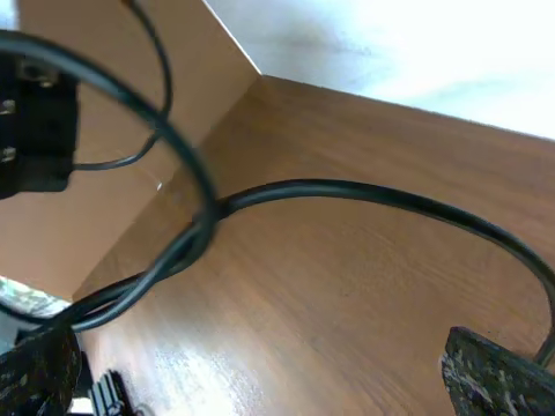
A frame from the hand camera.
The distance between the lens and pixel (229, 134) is 38.9 in.
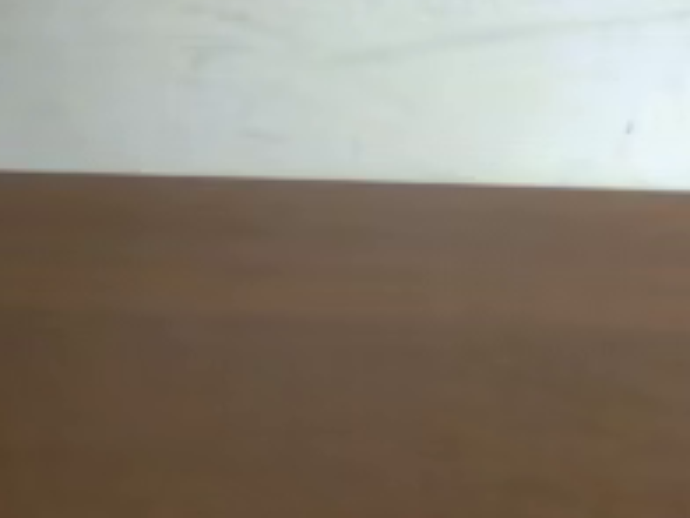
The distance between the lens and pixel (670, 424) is 17.4 in.
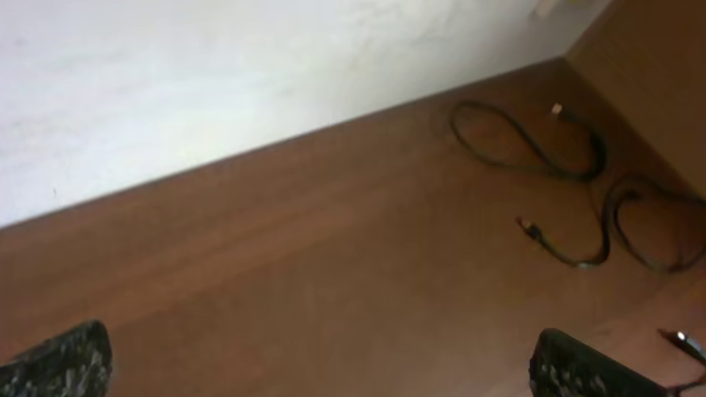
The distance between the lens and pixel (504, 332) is 21.5 in.
